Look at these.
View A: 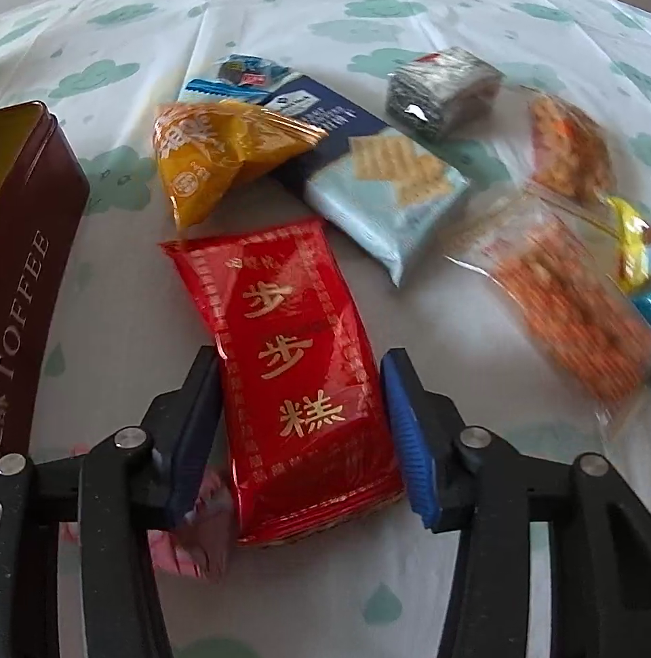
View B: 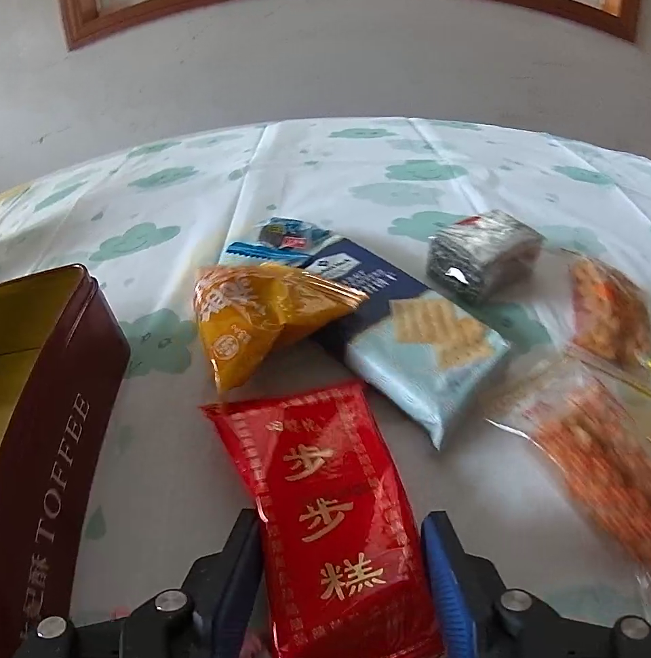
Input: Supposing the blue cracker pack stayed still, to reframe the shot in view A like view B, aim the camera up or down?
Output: Up.
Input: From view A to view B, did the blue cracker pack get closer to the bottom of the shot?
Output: Yes.
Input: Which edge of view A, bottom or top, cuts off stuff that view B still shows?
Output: Top.
